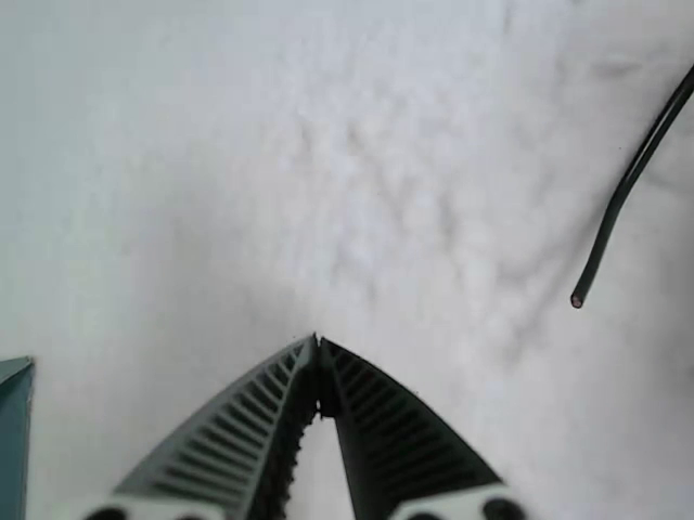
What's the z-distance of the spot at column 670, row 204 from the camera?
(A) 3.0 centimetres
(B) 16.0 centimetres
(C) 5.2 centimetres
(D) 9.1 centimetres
B
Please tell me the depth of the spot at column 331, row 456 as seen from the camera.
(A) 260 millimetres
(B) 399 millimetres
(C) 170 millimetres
C
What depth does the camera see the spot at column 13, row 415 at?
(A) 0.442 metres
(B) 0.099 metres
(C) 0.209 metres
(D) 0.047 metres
C
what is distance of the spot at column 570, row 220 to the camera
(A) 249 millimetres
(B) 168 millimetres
B
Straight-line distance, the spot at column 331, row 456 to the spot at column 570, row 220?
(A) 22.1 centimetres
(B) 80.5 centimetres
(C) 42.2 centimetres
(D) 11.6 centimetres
D
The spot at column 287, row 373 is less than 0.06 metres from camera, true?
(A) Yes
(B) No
B
